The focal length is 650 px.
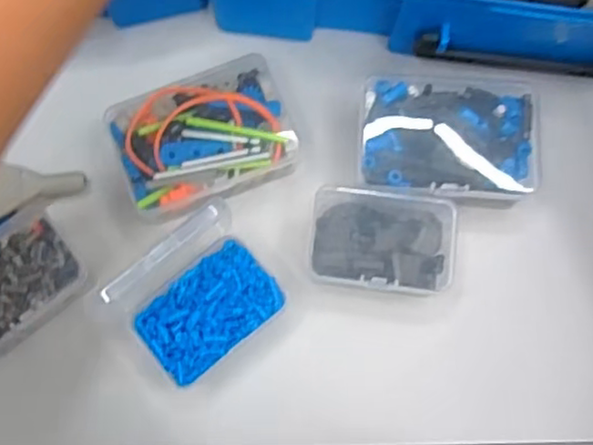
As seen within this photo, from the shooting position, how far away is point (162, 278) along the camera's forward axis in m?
0.335

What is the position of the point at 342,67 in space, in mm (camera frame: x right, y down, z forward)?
(27, -92, 390)

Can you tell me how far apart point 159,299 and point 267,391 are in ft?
0.255

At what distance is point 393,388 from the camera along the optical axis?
1.179 ft

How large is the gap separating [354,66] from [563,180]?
0.137 meters

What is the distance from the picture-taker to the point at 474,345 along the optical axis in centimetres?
36.3

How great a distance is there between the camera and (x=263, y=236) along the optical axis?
1.210ft

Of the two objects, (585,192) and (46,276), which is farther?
(585,192)

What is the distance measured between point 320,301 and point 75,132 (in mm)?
171

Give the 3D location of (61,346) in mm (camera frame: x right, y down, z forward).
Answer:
(-131, 69, 356)

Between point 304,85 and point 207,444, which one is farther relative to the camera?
point 304,85

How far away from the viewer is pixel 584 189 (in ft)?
1.267

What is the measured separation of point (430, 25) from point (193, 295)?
19.3 cm

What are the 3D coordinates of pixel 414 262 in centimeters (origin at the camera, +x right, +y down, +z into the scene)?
(6.2, 2.1, 34.8)

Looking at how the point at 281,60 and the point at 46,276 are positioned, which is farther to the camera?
the point at 281,60

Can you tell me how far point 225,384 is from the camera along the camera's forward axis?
350 mm

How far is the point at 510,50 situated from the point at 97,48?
23.8 centimetres

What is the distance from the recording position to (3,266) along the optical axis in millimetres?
337

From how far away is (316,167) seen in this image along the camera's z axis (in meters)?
0.380

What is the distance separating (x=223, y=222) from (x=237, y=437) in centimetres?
11.4

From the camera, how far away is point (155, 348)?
33.0 centimetres
